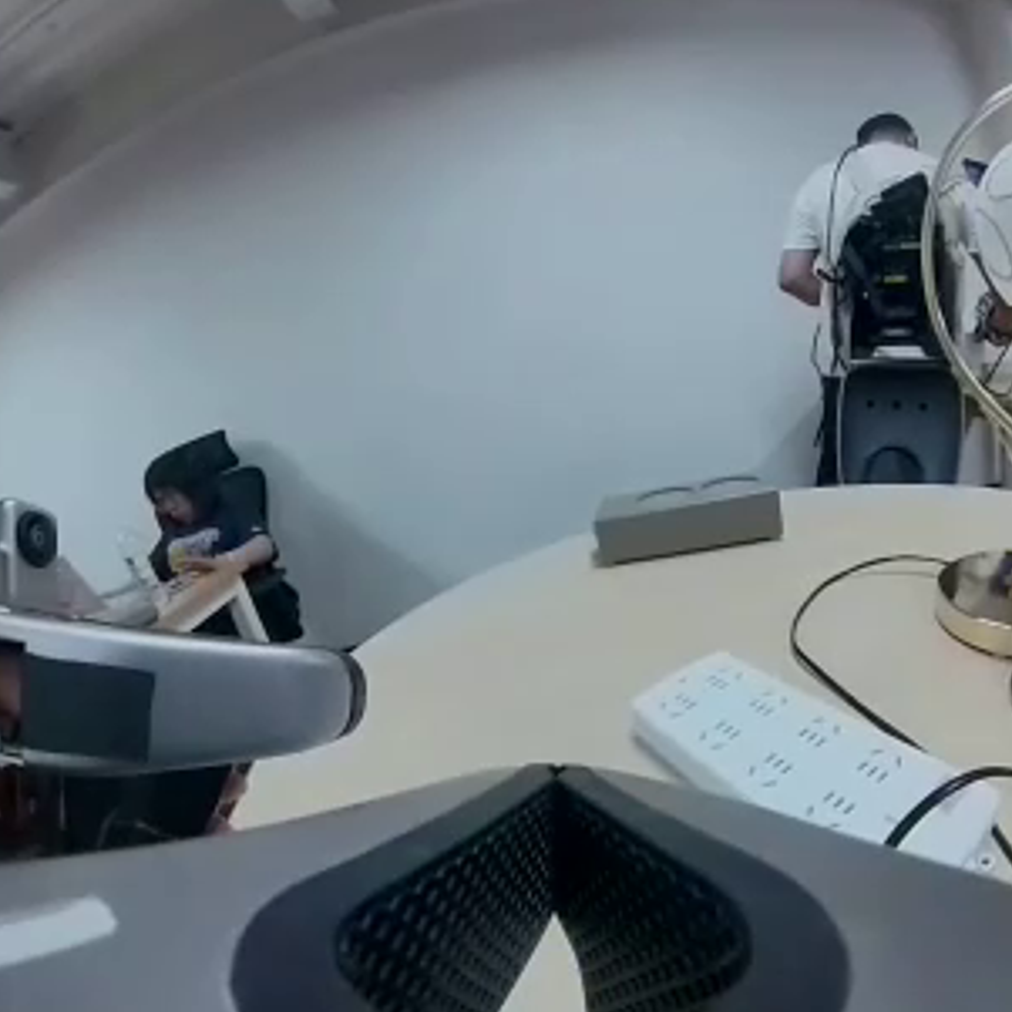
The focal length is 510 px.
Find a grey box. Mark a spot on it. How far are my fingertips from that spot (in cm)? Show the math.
Where the fingertips would meet: at (539, 776), depth: about 10.7 cm
Grey box: at (727, 509), depth: about 60.1 cm
Ahead = object depth - fingertip depth = 60.1 - 10.7 = 49.4 cm
Right of the fingertips: about 19.8 cm
Down from the fingertips: about -8.8 cm
Distance = sqrt(ahead^2 + right^2 + down^2) = sqrt(49.4^2 + 19.8^2 + (-8.8)^2) = 53.9 cm
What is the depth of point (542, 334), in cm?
179.8
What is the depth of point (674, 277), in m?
1.766
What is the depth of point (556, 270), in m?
1.744
